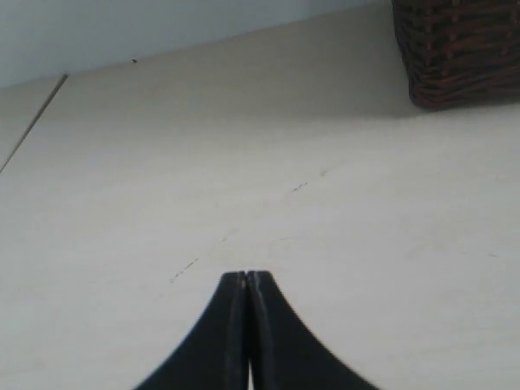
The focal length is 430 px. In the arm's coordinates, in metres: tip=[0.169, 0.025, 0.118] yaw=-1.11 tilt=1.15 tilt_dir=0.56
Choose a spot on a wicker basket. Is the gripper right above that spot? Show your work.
Wicker basket: pixel (459, 45)
Going straight down, the gripper lands: below the picture
Error right in the picture ≈ 0.159 m
Error up in the picture ≈ 0.268 m
Picture right, in the arm's axes = (cos(yaw), sin(yaw)) = (cos(-1.11), sin(-1.11)) = (0.445, -0.896)
Picture up, in the arm's axes = (-sin(yaw), cos(yaw)) = (0.896, 0.445)
Move = error right · picture right + error up · picture up = 0.159 · (0.445, -0.896) + 0.268 · (0.896, 0.445) = (0.311, -0.023) m
Goal = tip + move = (0.169, 0.025) + (0.311, -0.023) = (0.480, 0.002) m
Length of the move = √(0.311² + (-0.023)²) = 0.312 m
Lined up (within 0.02 m)? 0.312 ≥ 0.02, so no
